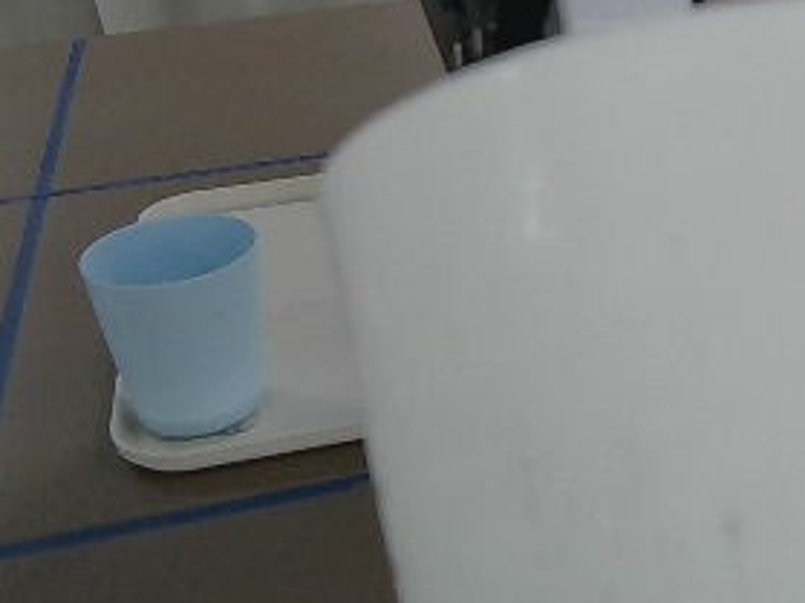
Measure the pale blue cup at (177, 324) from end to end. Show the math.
True size ≈ 10.0 cm
Edge pixels: (163, 221), (194, 435)
Apparent size = √((194 - 163)² + (435 - 221)²) = 216 px
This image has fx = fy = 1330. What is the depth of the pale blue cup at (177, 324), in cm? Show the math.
Distance from the camera = focal length × true size / apparent size = 1330 × 10.0 / 216 = 61.6 cm
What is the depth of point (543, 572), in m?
0.143
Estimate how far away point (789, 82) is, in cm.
13.5
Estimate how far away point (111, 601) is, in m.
0.510
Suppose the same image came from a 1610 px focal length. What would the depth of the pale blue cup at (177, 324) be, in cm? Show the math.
Distance from the camera = focal length × true size / apparent size = 1610 × 10.0 / 216 = 74.5 cm
